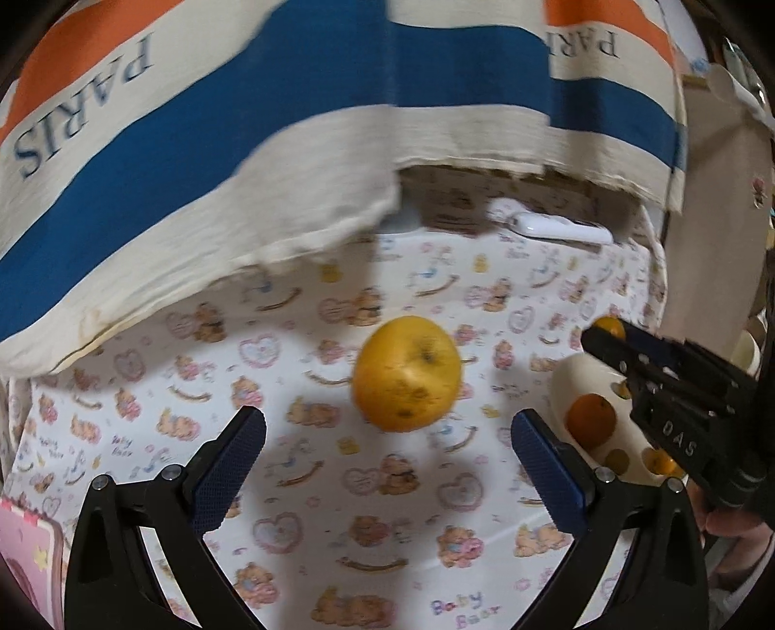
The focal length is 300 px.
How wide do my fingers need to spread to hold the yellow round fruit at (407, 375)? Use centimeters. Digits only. 8.8
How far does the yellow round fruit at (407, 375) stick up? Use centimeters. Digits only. 8.5
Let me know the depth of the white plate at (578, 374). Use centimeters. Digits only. 27.6
